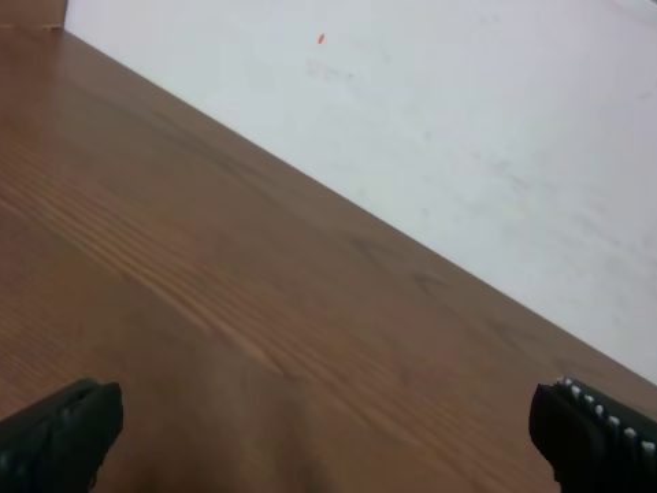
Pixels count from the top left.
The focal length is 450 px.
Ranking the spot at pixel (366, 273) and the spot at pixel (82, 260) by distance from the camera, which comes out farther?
spot at pixel (366, 273)
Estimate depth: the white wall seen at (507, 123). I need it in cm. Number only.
54.4
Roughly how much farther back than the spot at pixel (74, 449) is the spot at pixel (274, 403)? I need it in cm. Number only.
22.3
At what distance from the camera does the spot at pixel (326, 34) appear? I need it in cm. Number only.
56.0
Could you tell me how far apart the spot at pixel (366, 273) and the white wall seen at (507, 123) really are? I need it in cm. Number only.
25.7
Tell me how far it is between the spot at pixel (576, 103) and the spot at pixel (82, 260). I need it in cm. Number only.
53.9
